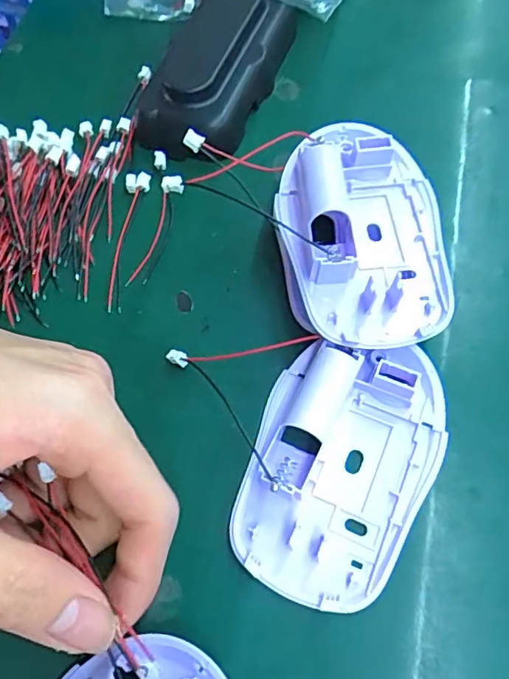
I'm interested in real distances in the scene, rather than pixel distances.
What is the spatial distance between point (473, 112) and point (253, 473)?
199 mm

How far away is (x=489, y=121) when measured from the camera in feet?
0.824

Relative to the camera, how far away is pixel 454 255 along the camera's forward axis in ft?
0.733

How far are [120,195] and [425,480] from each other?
0.180 m

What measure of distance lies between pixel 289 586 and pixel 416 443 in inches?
2.55

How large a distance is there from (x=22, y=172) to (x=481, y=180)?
0.689 ft

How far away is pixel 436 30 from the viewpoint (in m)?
0.276

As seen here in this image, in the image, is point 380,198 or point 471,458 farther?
point 380,198

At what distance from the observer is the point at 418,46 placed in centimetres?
27.1

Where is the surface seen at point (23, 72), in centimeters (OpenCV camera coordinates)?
(-21.9, -25.3, 50.2)

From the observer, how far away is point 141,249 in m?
0.235

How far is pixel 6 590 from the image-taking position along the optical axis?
0.131 meters

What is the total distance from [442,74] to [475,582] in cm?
23.4

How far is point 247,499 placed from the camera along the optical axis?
0.185m

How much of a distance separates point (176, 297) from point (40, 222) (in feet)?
0.238

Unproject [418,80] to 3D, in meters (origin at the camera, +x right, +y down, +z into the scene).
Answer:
(0.082, -0.130, 0.266)

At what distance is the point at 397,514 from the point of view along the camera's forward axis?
17.8 cm

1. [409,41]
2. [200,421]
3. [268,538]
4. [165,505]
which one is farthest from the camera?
[409,41]

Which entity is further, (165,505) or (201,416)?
(201,416)

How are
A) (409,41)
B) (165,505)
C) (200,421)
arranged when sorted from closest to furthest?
(165,505), (200,421), (409,41)

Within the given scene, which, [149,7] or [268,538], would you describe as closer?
[268,538]

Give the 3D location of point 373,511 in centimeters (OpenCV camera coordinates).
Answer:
(4.0, 5.8, 17.9)

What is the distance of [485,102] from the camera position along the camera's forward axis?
255mm
